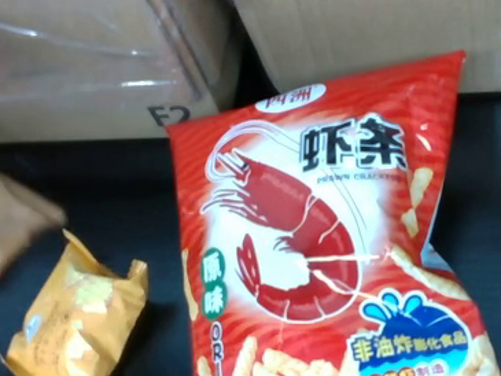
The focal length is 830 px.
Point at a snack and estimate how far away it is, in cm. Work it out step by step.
Pixel: (69, 346)
Edge pixels: (34, 299), (124, 344)
Span in the image = sqrt((124 - 34)^2 + (344 - 299)^2) = 101 px
True span ≈ 5.5 cm
Distance from the camera = focal length * true span / span in the image = 830 * 5.5 / 101 = 45.2 cm
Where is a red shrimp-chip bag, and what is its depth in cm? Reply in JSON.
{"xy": [343, 353], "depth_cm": 35.5}
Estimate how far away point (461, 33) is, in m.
0.44
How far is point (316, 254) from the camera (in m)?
0.37
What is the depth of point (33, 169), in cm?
52.4
